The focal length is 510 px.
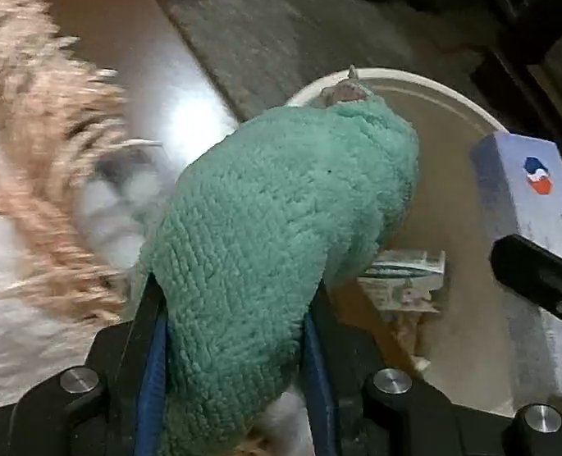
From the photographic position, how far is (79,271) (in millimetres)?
133

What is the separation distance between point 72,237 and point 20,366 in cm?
4.0

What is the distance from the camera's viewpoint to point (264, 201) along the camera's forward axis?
0.105 meters

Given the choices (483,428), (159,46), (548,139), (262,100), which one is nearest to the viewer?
(483,428)

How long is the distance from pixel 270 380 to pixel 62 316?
0.205ft

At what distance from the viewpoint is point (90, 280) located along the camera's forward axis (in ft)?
0.437

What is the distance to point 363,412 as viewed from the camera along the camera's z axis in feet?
0.262

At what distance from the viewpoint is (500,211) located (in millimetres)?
184

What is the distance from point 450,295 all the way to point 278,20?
64.9 centimetres

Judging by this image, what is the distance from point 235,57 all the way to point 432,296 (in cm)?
53.9

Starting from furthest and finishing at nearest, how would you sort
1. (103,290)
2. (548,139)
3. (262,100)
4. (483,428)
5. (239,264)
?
1. (548,139)
2. (262,100)
3. (103,290)
4. (239,264)
5. (483,428)

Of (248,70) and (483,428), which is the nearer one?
(483,428)

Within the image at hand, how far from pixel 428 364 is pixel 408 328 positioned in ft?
0.140

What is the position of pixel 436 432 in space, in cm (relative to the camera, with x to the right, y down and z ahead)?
(2.4, 3.2, 7.1)

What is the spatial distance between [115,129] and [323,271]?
82 mm

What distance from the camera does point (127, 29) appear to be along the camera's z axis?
0.202 metres

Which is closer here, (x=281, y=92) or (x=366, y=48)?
(x=281, y=92)

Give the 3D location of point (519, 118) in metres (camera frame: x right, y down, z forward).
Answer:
(0.508, -0.216, 0.965)

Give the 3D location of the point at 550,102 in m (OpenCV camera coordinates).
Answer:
(0.549, -0.233, 0.893)

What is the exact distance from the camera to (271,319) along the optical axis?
0.331 ft

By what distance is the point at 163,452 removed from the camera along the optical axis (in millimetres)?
106

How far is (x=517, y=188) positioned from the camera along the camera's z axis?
7.12 inches
